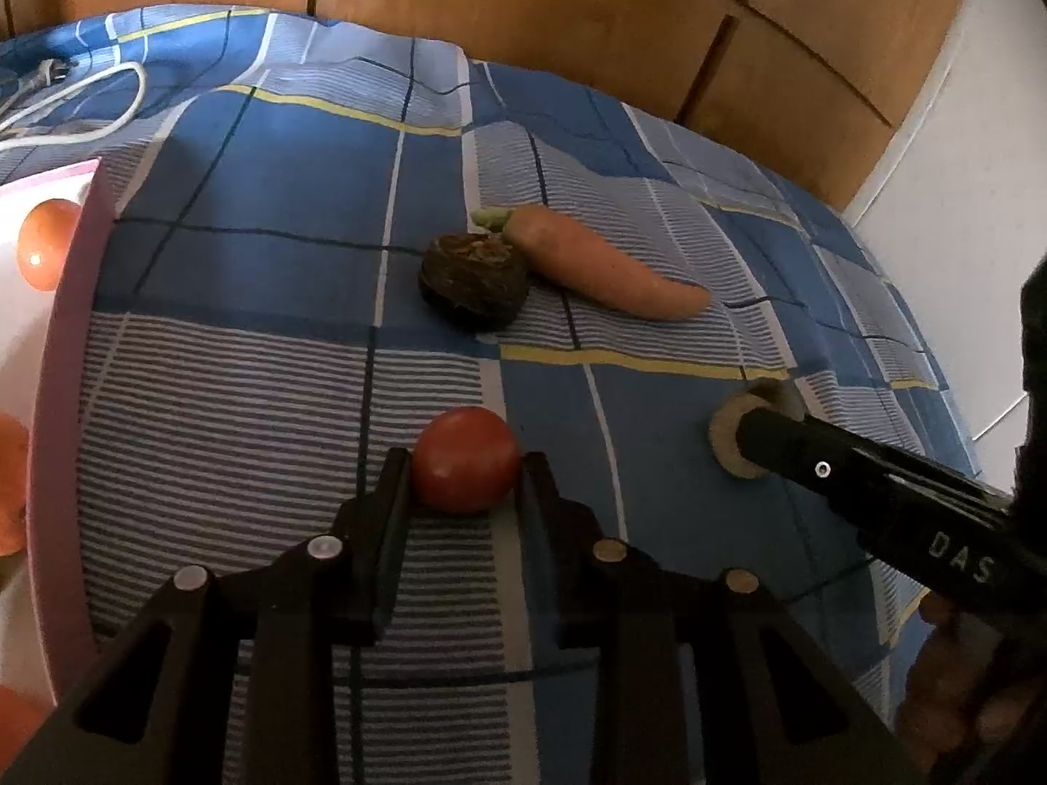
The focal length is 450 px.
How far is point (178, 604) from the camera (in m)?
0.057
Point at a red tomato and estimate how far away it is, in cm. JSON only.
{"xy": [468, 457], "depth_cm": 11.0}
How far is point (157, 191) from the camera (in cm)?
16.6
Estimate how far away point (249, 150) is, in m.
0.196
